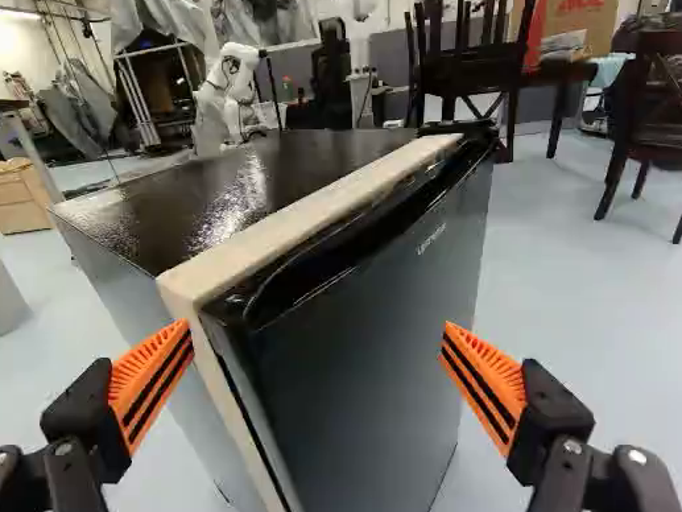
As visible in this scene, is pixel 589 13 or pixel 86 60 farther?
pixel 86 60

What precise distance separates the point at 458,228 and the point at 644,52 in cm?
181.3

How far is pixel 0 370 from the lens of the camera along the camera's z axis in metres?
1.216

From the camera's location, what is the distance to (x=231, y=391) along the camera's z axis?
215 mm

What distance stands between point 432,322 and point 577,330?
1.058m

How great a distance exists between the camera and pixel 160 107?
502.1cm

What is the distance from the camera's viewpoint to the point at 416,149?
0.410 m

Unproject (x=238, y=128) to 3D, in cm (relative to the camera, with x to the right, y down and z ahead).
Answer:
(-76.8, -95.1, 231.3)

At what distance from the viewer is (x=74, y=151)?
6140 millimetres

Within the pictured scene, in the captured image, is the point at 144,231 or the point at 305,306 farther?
the point at 144,231

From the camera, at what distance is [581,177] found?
2.388 m

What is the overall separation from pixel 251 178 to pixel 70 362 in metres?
1.423

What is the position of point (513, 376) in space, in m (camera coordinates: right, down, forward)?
(0.073, 0.051, 0.138)

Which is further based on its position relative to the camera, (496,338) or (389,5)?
(389,5)

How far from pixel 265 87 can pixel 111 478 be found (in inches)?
141.63

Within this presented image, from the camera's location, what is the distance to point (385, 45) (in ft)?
10.705

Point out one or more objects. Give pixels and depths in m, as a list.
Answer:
- pale strip [309, 218]: 0.255 m

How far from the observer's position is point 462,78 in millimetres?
1815
